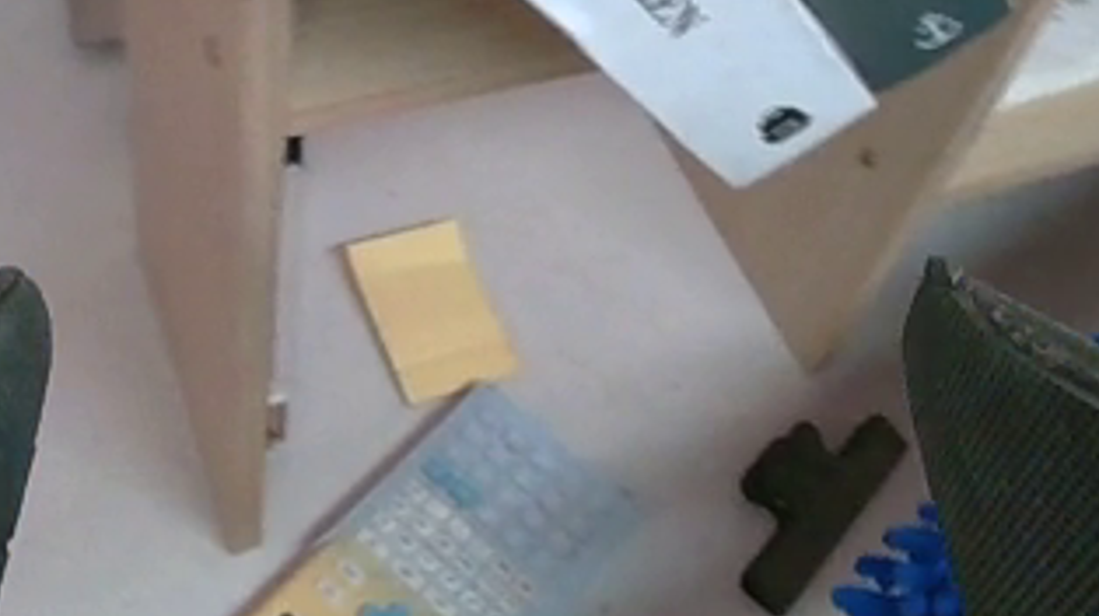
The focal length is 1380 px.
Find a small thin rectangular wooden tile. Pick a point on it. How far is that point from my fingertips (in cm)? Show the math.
Where the fingertips would meet: pixel (474, 300), depth ≈ 14.9 cm
Small thin rectangular wooden tile: pixel (428, 313), depth ≈ 58.0 cm
Forward = object depth - fingertip depth = 58.0 - 14.9 = 43.1 cm
Right of the fingertips ≈ -2.4 cm
Down from the fingertips ≈ 5.7 cm
Straight-line distance = sqrt(forward^2 + right^2 + down^2) = sqrt(43.1^2 + (-2.4)^2 + 5.7^2) = 43.5 cm
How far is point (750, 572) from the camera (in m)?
0.52
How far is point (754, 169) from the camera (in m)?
0.32
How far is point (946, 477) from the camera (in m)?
0.14
